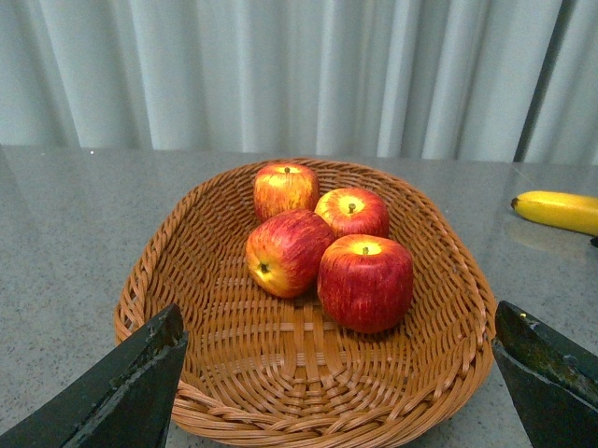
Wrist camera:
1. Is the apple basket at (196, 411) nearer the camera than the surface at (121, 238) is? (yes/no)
Yes.
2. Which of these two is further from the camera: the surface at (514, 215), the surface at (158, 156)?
For the surface at (514, 215) versus the surface at (158, 156), the deeper object is the surface at (158, 156).
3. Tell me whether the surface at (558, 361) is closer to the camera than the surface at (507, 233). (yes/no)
Yes.
